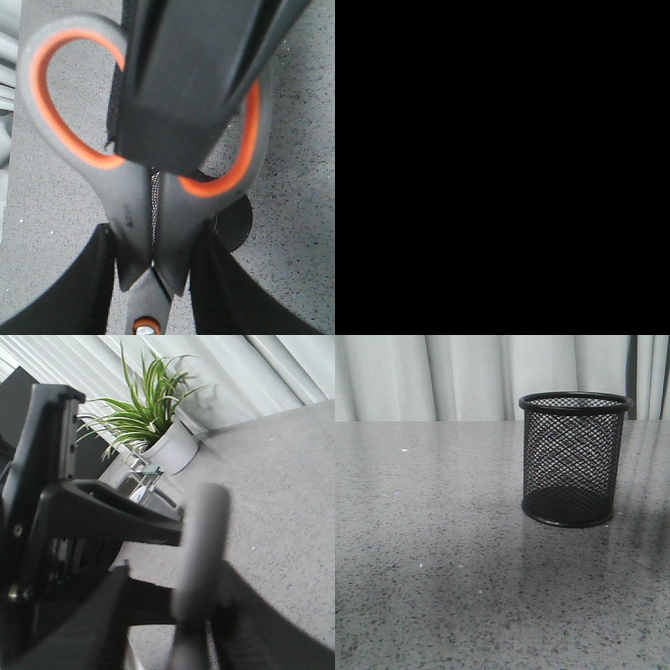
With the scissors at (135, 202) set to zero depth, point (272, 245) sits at 23.9 cm.
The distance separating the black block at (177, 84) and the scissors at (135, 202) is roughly 4.3 cm.
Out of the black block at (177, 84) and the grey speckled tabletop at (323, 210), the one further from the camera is the grey speckled tabletop.
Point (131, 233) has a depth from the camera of 11.3 cm.
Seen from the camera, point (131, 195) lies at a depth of 10.7 cm.
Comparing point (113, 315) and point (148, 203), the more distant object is point (113, 315).
